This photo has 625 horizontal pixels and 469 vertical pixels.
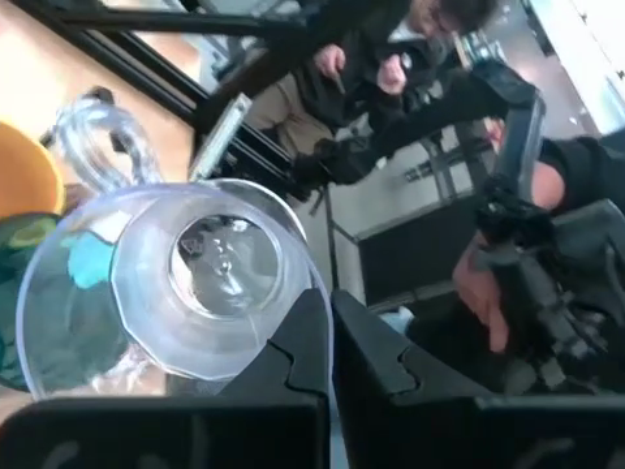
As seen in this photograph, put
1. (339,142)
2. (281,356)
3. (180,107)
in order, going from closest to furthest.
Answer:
(281,356) → (180,107) → (339,142)

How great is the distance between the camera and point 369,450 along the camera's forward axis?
6.9 centimetres

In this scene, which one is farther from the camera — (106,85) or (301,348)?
(106,85)

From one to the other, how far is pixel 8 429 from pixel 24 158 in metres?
0.297

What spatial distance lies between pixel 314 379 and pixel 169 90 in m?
0.661

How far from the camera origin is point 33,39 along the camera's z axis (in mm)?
477

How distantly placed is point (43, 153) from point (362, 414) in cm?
28.7

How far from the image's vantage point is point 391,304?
2.602 meters

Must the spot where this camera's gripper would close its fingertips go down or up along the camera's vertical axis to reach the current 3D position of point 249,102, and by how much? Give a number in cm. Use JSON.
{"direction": "up", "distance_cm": 21.6}

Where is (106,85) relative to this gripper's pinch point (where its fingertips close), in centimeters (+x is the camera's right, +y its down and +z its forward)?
(-28.0, -21.9, 43.7)

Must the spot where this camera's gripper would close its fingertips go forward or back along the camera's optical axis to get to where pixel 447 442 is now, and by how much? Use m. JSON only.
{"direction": "back", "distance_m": 0.067}

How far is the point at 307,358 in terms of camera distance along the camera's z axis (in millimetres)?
68

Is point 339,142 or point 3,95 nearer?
point 3,95

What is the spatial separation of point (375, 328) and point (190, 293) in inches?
2.54

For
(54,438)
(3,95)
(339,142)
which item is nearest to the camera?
(54,438)

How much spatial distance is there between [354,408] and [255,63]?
57.6cm

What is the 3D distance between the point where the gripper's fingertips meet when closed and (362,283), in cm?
279.0

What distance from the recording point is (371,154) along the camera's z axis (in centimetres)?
78.5

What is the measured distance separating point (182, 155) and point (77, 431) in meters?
0.632

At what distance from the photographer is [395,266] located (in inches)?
108.06

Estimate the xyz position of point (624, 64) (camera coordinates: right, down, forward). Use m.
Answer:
(3.087, -1.686, 4.342)

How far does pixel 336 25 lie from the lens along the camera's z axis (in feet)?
1.751

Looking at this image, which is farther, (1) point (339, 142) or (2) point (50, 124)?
(1) point (339, 142)

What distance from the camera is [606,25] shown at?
460.6cm

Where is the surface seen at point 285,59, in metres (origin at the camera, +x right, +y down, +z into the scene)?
(-0.037, -0.237, 0.571)

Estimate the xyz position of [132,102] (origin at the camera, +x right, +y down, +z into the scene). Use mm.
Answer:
(-253, -185, 576)

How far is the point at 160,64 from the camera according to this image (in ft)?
2.034
